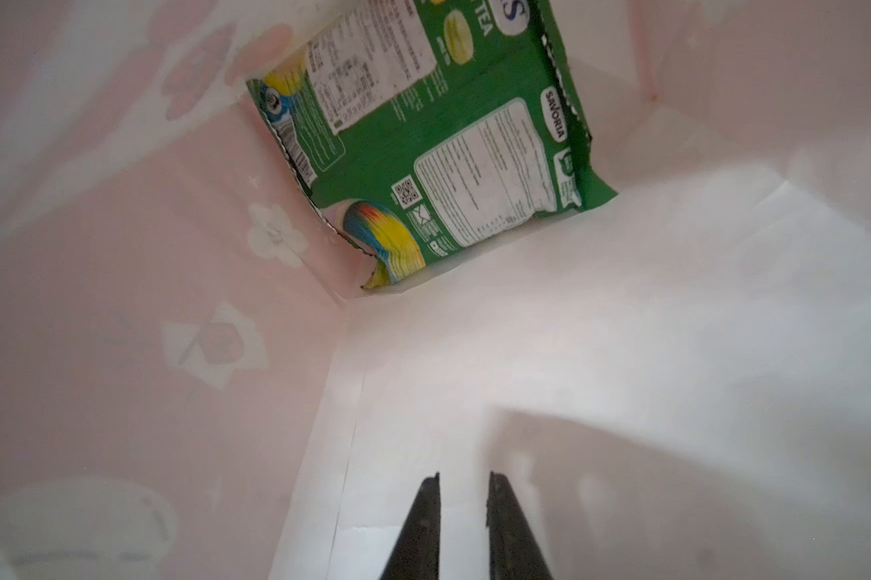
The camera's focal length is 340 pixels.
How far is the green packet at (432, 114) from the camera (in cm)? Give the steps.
Actual span ≈ 14.6 cm
Edge pixels: (291, 167), (566, 64)
Span in pixels = sqrt((566 - 291)^2 + (167 - 64)^2) = 294 px
Distance = focal length * actual span / span in pixels = 340 * 14.6 / 294 = 16.9 cm
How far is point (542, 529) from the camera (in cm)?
11.5
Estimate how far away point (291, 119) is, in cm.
17.2
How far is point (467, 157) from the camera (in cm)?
16.8
